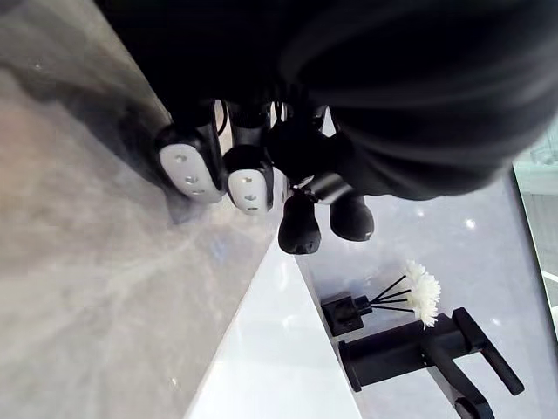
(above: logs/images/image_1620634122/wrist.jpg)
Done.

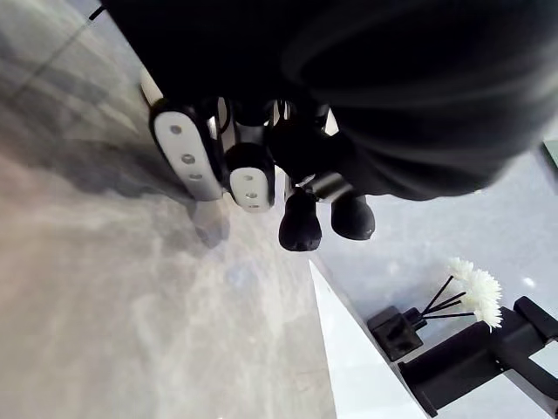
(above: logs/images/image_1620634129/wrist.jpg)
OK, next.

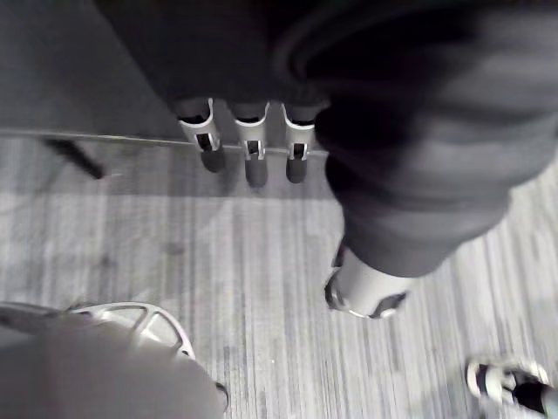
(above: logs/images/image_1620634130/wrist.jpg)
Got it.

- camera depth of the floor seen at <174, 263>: 551 mm
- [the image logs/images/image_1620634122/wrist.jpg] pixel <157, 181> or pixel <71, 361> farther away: Pixel <157, 181>
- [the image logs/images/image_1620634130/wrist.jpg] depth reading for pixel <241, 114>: 134 mm
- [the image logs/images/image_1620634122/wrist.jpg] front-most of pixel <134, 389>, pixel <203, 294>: Pixel <134, 389>
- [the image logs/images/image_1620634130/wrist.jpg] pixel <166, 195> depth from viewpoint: 569 mm
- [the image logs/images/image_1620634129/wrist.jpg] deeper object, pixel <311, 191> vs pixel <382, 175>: Pixel <311, 191>
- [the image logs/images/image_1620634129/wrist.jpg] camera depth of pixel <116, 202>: 52 mm
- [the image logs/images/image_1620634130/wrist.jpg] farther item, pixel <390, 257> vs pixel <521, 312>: Pixel <521, 312>
